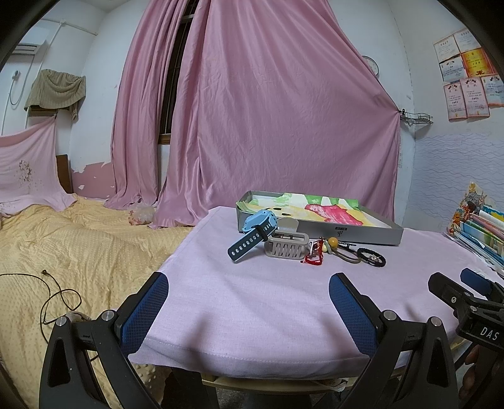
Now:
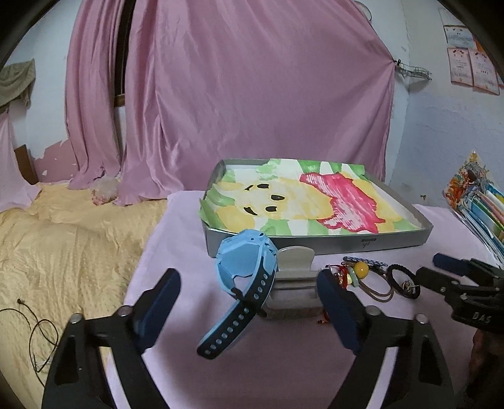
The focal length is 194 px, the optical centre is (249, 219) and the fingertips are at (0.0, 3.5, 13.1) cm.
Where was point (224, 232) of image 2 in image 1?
[249, 213]
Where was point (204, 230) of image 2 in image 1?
[238, 212]
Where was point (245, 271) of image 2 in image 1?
[259, 223]
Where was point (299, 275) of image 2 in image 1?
[289, 232]
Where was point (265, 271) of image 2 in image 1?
[269, 223]
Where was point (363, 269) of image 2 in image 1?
[334, 241]
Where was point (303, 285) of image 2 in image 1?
[291, 237]
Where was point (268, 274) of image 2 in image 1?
[271, 225]
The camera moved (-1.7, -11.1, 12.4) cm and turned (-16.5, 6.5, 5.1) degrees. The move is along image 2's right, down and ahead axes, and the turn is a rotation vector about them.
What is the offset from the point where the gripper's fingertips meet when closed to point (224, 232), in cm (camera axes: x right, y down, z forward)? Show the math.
In image 1: (249, 213)
Lens distortion: small
With the camera's turn undone = (249, 213) rotated by (16.5, -6.5, -5.1) degrees = (223, 156)
Shift in y = 156 − 232 = -76 px
Pixels from centre = 156 − 219 = -63 px
Depth = (focal length × move down − pixels from centre × move ahead) / shift = (194 × (-11.1) − (-63) × 12.4) / (-76) = (-2153.4 − (-781.2)) / (-76) = -1372.2 / (-76) = 18.1 cm
Right of the camera = (x − centre x) × depth / focal length = (224 − 249) × 18.1 / 194 = -2.3 cm
Down from the camera = (y − centre y) × depth / focal length = (232 − 219) × 18.1 / 194 = 1.2 cm
Offset = (right, down, depth) − fingertips = (-2.3, 1.2, 18.1) − (0.0, 3.5, 13.1) = (-2.3, -2.3, 5.0) cm
Would the fingertips close on that exact spot? no
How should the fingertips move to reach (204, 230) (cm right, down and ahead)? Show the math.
In image 1: (238, 212)
Lens distortion: small
With the camera's turn undone = (238, 212) rotated by (16.5, -6.5, -5.1) degrees = (211, 155)
Shift in y = 155 − 230 = -75 px
Pixels from centre = 155 − 219 = -64 px
Depth = (focal length × move down − pixels from centre × move ahead) / shift = (194 × (-11.1) − (-64) × 12.4) / (-75) = (-2153.4 − (-793.6)) / (-75) = -1359.8 / (-75) = 18.1 cm
Right of the camera = (x − centre x) × depth / focal length = (204 − 249) × 18.1 / 194 = -4.2 cm
Down from the camera = (y − centre y) × depth / focal length = (230 − 219) × 18.1 / 194 = 1.0 cm
Offset = (right, down, depth) − fingertips = (-4.2, 1.0, 18.1) − (0.0, 3.5, 13.1) = (-4.2, -2.5, 5.0) cm
Would the fingertips close on that exact spot? no
